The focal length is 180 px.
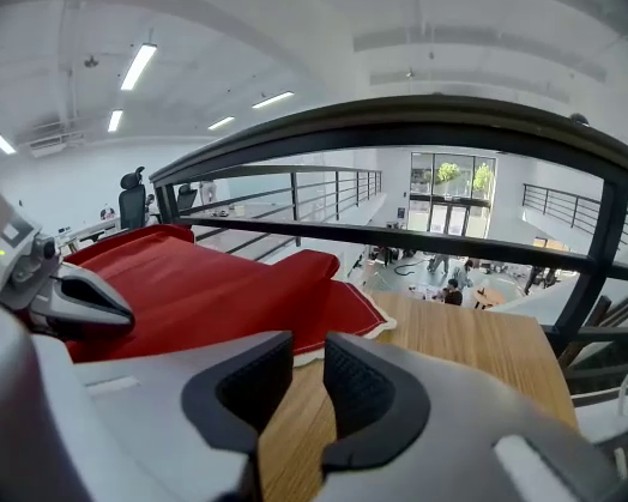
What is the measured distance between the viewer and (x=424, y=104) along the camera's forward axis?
190 millimetres

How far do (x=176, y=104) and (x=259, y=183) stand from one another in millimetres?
3803

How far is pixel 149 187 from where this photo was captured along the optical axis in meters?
4.236

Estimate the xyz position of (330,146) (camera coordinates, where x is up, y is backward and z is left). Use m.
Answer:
(0.183, -0.290, -0.029)

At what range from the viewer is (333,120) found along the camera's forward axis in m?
0.258

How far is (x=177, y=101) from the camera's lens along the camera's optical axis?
3.566m

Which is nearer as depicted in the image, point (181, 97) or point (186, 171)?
point (186, 171)

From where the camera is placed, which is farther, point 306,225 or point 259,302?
point 306,225

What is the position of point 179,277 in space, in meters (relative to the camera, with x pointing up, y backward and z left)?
(-0.050, -0.284, 0.246)

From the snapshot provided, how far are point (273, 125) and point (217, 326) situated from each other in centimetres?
35.7

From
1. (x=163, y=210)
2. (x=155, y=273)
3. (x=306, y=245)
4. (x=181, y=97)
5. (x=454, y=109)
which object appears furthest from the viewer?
(x=181, y=97)

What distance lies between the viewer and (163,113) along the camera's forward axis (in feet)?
12.232

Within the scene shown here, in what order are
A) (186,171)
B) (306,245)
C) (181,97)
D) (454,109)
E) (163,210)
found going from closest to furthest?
(454,109) → (186,171) → (163,210) → (306,245) → (181,97)

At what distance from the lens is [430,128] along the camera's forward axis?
8.10 inches

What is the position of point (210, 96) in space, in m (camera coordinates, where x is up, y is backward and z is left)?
(4.619, -3.908, 3.080)

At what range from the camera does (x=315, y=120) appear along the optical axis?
0.883ft

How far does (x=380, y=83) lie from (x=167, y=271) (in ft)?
19.474

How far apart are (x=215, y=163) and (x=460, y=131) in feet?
1.793

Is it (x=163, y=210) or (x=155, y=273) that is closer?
(x=155, y=273)

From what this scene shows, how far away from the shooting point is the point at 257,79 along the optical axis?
139.62 inches

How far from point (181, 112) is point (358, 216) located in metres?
6.594

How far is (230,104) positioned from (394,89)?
5116 mm

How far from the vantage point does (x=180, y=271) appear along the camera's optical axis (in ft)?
0.992
